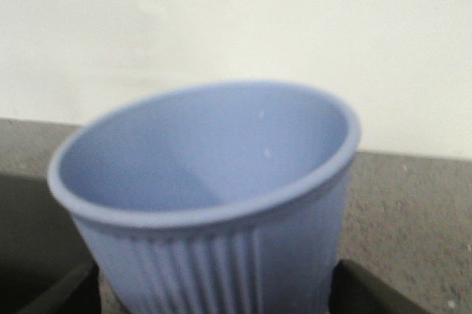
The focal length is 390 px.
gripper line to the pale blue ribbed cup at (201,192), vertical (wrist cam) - 21 millimeters up
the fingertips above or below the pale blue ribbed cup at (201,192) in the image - below
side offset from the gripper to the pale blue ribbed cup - 6 millimeters left
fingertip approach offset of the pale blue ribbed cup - 27 millimeters
